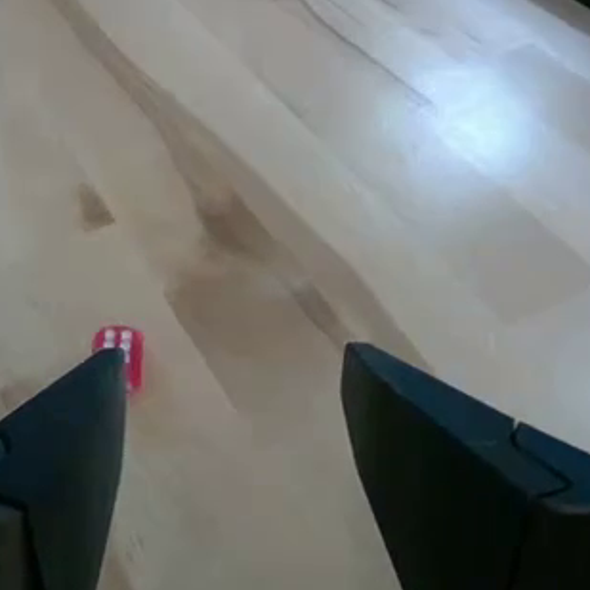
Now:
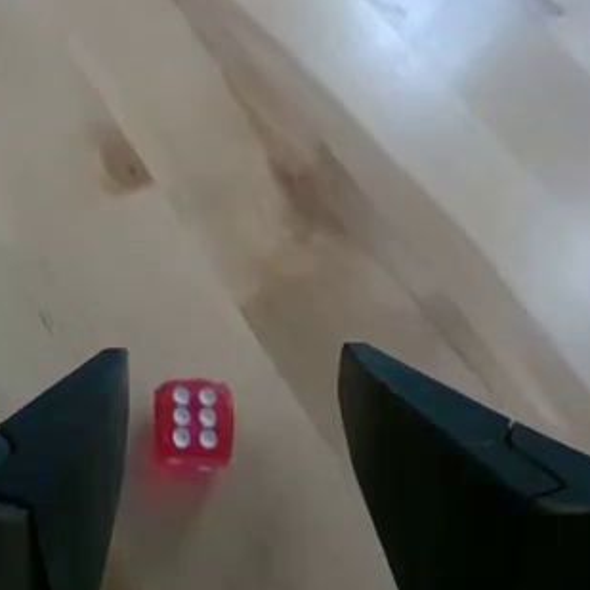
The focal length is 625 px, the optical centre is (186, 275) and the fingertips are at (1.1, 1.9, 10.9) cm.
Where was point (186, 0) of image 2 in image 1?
[150, 109]
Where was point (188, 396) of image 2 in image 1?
[114, 334]
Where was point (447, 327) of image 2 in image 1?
[314, 311]
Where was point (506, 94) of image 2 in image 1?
[385, 166]
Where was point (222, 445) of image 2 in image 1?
[133, 367]
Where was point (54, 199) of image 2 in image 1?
[46, 233]
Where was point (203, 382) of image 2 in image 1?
[125, 327]
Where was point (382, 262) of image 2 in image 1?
[272, 270]
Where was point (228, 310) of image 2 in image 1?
[157, 297]
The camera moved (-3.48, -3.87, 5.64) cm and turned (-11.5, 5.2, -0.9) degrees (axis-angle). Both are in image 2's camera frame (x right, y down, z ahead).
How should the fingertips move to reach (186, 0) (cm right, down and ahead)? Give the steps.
In image 1: (150, 109)
Lens distortion: small
With the camera's turn undone = (150, 109) rotated by (11.5, -5.2, 0.9) degrees = (91, -39)
Shift in x = 91 - 186 = -95 px
Pixels from centre = 91 - 186 = -95 px
Depth = (focal length * move right - pixels from centre * move ahead) / shift = (625 * (-3.48) - (-95) * 5.64) / (-95) = (-2175 - (-535.8)) / (-95) = -1639.2 / (-95) = 17.3 cm
Right of the camera = (x - centre x) * depth / focal length = (186 - 186) * 17.3 / 625 = 0.0 cm
Down from the camera = (y - centre y) * depth / focal length = (0 - 275) * 17.3 / 625 = -7.6 cm
Offset = (right, down, depth) - fingertips = (0.0, -7.6, 17.3) - (1.1, 1.9, 10.9) = (-1.1, -9.5, 6.4) cm
Would the fingertips close on that exact spot? no
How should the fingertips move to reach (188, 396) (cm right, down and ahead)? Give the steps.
In image 1: (114, 334)
Lens distortion: small
With the camera's turn undone = (114, 334) rotated by (11.5, -5.2, 0.9) degrees = (55, 206)
Shift in y = 206 - 396 = -190 px
Pixels from centre = 206 - 275 = -69 px
Depth = (focal length * move down - pixels from centre * move ahead) / shift = (625 * (-3.87) - (-69) * 5.64) / (-190) = (-2418.75 - (-389.16)) / (-190) = -2029.59 / (-190) = 10.7 cm
Right of the camera = (x - centre x) * depth / focal length = (188 - 186) * 10.7 / 625 = 0.0 cm
Down from the camera = (y - centre y) * depth / focal length = (396 - 275) * 10.7 / 625 = 2.1 cm
Offset = (right, down, depth) - fingertips = (0.0, 2.1, 10.7) - (1.1, 1.9, 10.9) = (-1.1, 0.2, -0.2) cm
Would the fingertips close on that exact spot? yes
